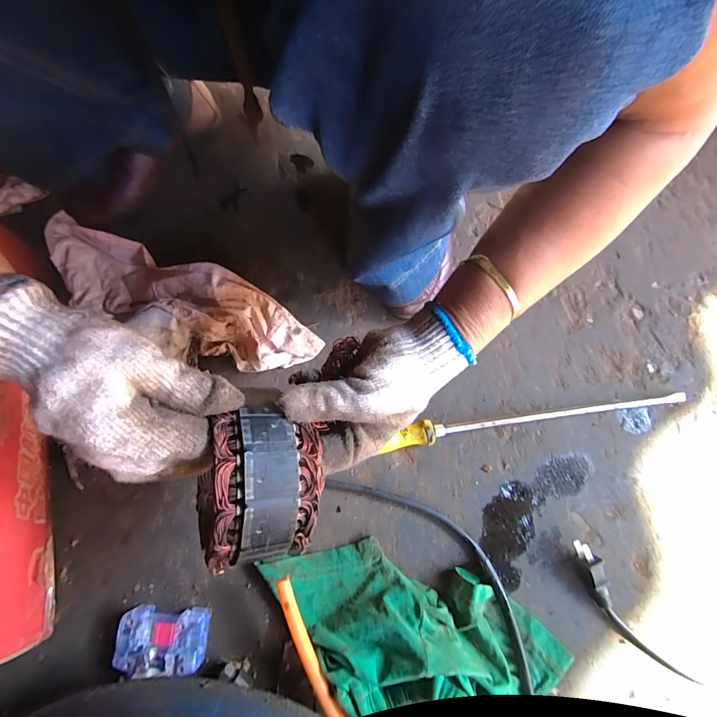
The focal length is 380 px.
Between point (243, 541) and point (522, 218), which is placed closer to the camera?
point (243, 541)

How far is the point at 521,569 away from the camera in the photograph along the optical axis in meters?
0.374

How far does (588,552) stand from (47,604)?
50.6cm

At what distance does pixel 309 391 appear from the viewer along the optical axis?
25.3 cm

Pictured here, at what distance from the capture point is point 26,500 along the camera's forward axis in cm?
31.7

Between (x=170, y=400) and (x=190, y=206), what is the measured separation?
1.231 feet

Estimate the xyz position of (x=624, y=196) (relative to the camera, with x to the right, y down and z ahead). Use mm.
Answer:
(154, -94, 221)

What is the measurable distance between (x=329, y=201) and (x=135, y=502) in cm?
42.9

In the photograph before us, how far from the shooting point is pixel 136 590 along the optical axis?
0.362 metres

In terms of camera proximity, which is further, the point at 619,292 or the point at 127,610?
the point at 619,292

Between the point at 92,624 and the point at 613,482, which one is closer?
the point at 92,624

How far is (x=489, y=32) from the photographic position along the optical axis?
0.099 m

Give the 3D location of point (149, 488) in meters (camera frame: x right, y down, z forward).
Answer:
(-0.220, 0.137, 0.390)

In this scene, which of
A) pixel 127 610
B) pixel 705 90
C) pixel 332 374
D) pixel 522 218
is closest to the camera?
pixel 705 90

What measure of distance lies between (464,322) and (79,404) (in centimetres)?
23.3

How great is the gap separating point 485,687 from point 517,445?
0.219 m

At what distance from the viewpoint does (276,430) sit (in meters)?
0.237

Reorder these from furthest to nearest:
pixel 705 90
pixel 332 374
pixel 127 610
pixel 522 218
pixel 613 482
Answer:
pixel 613 482 > pixel 127 610 > pixel 332 374 > pixel 522 218 > pixel 705 90

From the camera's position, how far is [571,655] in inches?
13.67

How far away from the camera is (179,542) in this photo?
0.376 metres

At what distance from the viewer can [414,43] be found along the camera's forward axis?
0.349ft

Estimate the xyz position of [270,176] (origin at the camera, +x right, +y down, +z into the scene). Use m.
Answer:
(-0.122, -0.252, 0.519)

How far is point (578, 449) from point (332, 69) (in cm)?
42.4
